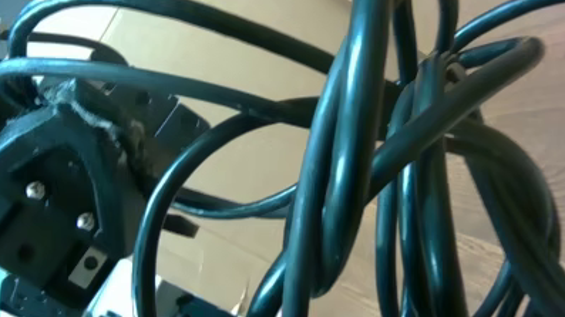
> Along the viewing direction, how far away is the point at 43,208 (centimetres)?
16.2
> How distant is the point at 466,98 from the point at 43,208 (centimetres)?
14.5
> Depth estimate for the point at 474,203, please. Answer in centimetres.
72.2
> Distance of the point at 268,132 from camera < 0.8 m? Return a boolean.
False
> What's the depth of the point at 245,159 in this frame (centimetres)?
109.4
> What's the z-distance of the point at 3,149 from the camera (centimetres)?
14.3
